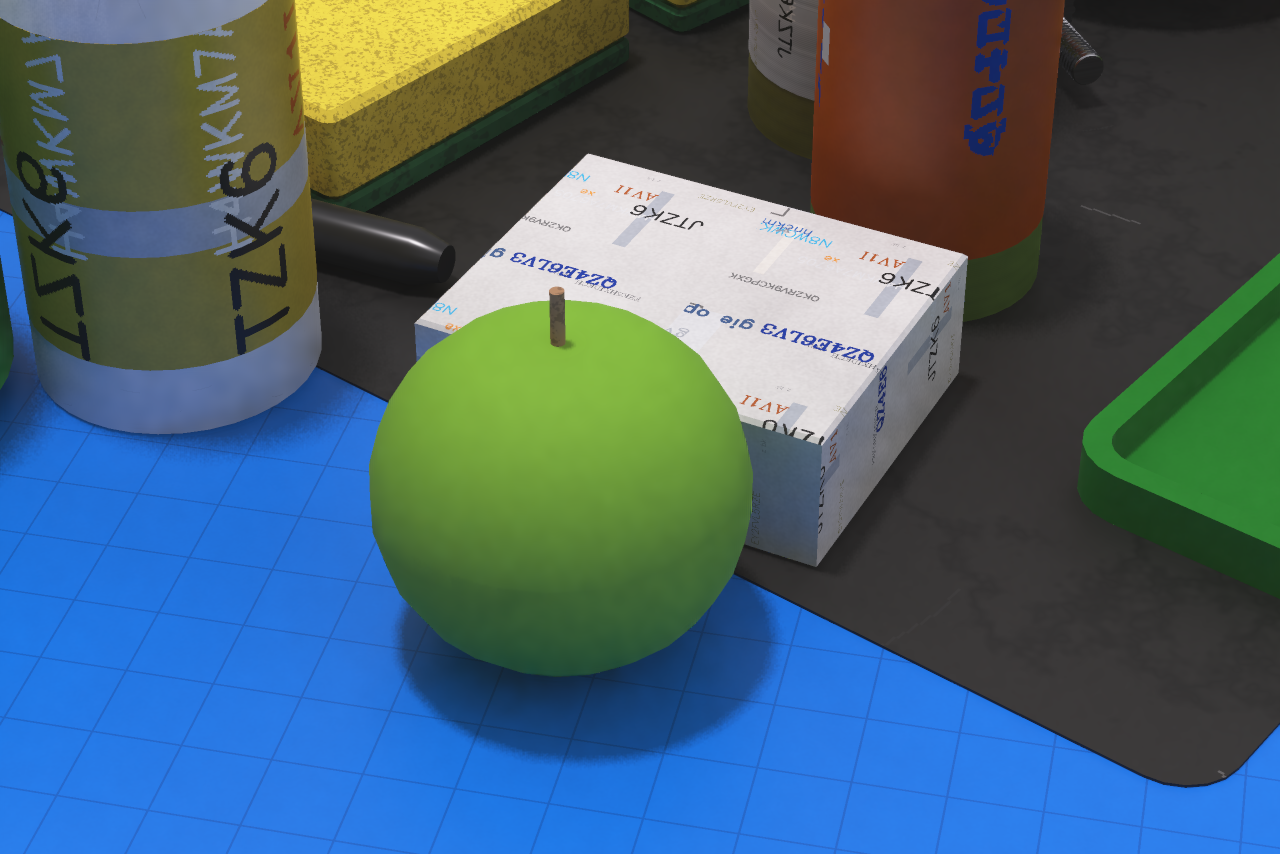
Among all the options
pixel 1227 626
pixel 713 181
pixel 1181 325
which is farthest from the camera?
pixel 713 181

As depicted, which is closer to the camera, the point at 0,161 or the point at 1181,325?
the point at 1181,325

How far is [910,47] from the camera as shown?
540 millimetres

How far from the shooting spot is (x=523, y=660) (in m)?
0.470

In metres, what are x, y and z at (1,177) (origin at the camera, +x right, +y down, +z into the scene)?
(-0.139, -0.054, 0.622)

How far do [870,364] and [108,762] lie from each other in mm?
152

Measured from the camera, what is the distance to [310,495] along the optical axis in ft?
1.747

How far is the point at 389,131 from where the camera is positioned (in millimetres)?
605

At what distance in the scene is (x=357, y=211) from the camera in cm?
58.9

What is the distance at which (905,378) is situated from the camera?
53.1 centimetres

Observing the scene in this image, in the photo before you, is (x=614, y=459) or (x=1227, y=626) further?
(x=1227, y=626)

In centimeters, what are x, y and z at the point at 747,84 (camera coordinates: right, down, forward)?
(2.5, -7.9, 65.5)

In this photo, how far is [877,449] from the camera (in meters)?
0.527

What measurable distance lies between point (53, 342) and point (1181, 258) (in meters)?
0.232

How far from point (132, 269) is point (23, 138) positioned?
0.101ft

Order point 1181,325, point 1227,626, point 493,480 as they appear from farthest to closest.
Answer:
1. point 1181,325
2. point 1227,626
3. point 493,480

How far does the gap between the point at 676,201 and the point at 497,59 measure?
83 mm

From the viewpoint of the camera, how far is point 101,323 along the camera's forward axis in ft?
1.749

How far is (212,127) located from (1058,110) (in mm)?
218

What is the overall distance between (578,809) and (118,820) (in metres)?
0.075

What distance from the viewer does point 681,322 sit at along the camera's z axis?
0.526 metres

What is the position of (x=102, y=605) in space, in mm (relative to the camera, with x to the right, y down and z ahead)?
(-96, 32, 507)
